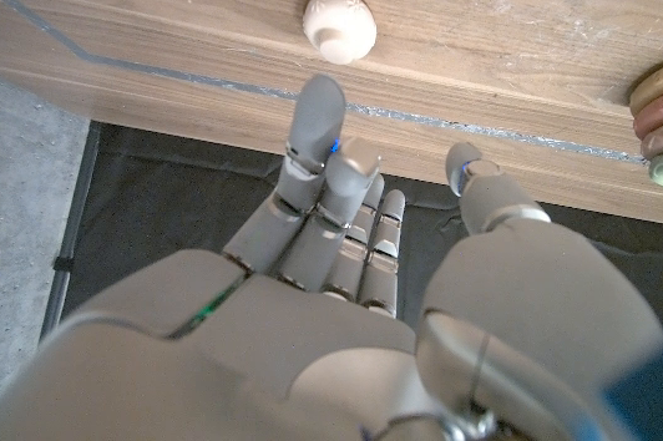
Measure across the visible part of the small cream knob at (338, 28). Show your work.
Actual size ≈ 5.0 cm
Opposite edges: (303, 28), (376, 28)
Size in the image = 376 - 303 = 73 px
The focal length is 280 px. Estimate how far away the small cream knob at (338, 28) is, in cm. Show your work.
Depth = focal length × actual size / size in the image = 280 × 5.0 / 73 = 19.2 cm
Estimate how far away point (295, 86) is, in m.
0.299
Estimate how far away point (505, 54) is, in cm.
20.8
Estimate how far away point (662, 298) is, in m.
0.610
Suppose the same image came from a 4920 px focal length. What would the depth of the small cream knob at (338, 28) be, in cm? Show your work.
Depth = focal length × actual size / size in the image = 4920 × 5.0 / 73 = 337.0 cm
